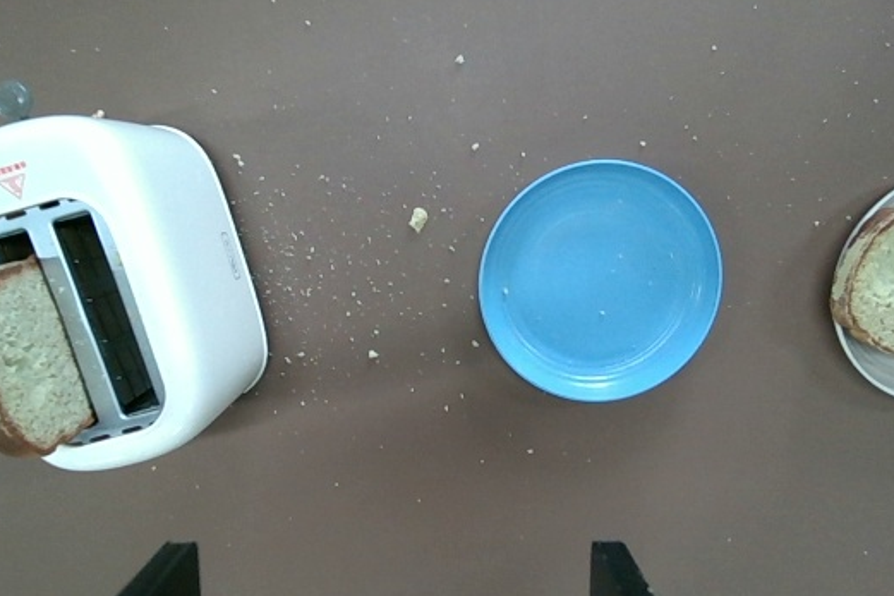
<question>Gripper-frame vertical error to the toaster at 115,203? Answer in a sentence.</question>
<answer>It's 4.0 in up in the gripper's frame.</answer>
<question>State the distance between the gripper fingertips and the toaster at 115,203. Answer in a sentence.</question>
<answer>Distance is 12.6 in.</answer>
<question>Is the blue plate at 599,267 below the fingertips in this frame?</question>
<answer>No.</answer>
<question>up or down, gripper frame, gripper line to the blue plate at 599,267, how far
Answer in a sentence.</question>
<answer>Go 2.3 in up.</answer>
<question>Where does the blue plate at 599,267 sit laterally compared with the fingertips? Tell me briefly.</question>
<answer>Probably 5.6 in to the right.</answer>
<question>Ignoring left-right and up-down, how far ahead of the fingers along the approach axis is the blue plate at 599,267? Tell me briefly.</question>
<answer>15.6 in forward.</answer>
